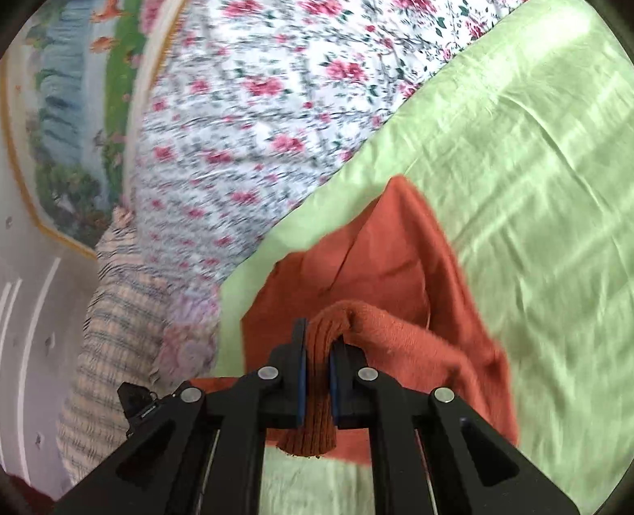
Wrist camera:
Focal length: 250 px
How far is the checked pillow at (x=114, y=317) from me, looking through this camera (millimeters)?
roughly 616 millimeters
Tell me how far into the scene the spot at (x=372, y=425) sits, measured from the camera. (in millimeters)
roughly 60 millimeters
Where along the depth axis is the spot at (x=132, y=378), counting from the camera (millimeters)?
roughly 577 millimeters
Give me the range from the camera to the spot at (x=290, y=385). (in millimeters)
roughly 74 millimeters
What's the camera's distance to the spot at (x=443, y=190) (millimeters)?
roughly 222 millimeters
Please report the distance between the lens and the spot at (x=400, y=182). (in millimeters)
roughly 243 millimeters
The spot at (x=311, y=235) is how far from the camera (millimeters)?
roughly 411 millimeters
